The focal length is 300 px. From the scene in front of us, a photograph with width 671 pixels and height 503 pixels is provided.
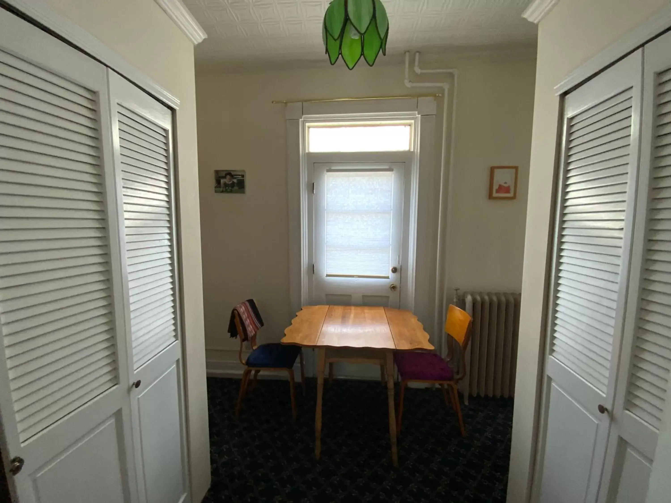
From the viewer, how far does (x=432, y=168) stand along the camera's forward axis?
8.06ft

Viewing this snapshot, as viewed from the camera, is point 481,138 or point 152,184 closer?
point 152,184

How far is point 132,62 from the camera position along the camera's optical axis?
1099mm

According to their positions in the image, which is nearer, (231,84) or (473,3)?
(473,3)

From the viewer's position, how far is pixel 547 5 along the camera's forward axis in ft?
4.03

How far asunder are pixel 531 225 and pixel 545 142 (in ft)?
1.19

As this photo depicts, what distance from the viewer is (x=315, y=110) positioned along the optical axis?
2.51 m

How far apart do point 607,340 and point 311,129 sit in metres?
2.42

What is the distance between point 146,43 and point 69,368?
118 cm

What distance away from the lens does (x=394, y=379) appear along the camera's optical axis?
8.89 feet

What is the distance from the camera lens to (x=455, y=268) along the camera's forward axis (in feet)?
8.32

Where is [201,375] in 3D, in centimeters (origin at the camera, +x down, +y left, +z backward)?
(68, 73, -164)

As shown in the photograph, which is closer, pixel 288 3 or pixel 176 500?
pixel 176 500

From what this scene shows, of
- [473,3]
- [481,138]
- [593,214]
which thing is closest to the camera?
[593,214]

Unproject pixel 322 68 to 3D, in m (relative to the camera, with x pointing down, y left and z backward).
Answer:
(-1.51, 0.10, -2.48)

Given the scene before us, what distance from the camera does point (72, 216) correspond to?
884 mm

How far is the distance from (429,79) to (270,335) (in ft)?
8.47

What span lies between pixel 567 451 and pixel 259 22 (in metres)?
2.80

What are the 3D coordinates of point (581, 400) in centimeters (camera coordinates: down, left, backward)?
(54, -89, -108)

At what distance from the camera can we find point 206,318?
2830 millimetres

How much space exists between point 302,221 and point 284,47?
1.34 meters

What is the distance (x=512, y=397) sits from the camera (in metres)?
2.47

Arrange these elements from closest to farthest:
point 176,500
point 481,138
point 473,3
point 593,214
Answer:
point 593,214 → point 176,500 → point 473,3 → point 481,138
